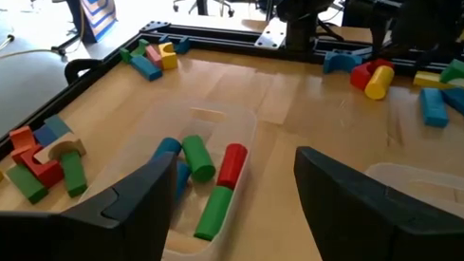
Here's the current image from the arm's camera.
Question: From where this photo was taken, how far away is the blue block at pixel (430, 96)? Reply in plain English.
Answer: I'd say 0.458 metres.

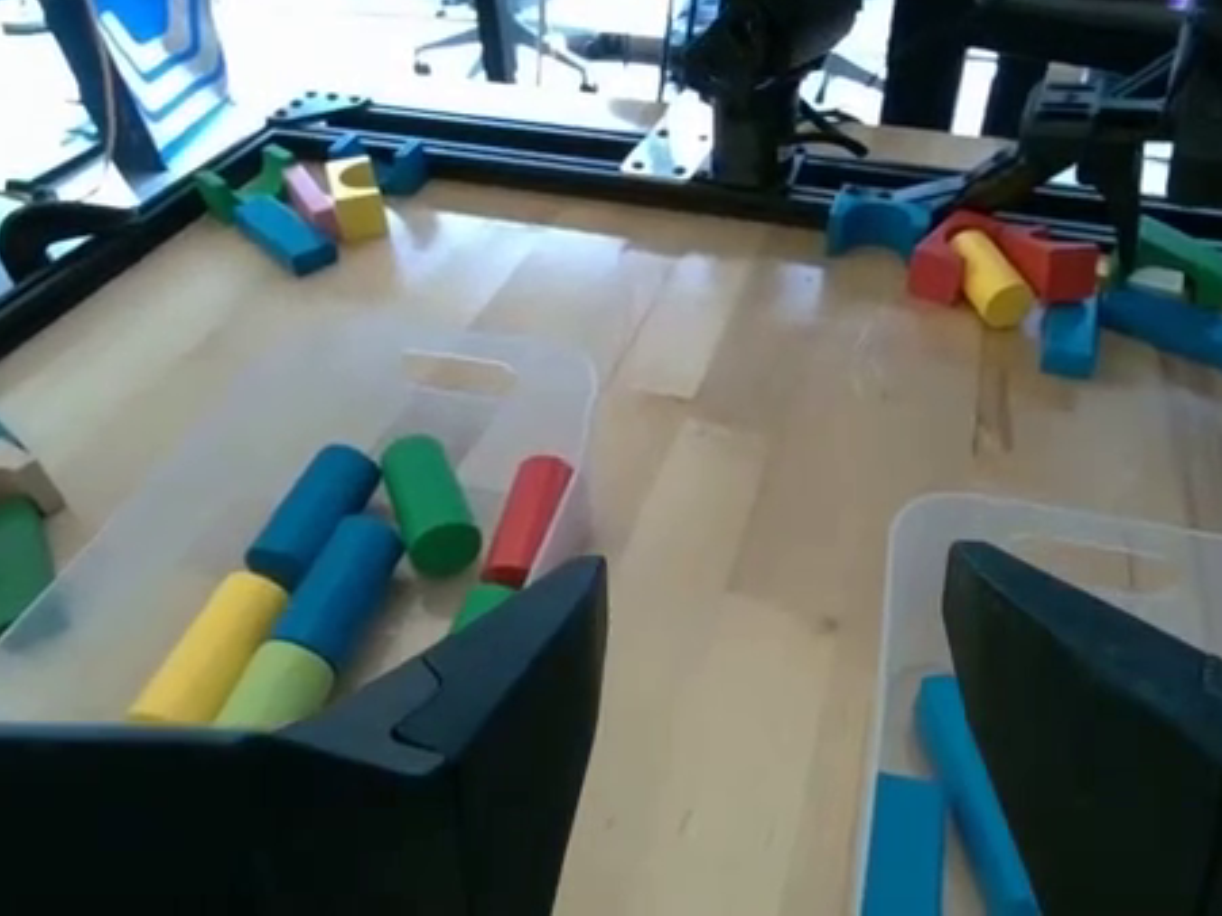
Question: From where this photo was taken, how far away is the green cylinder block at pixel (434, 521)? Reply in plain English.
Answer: I'd say 0.349 metres.

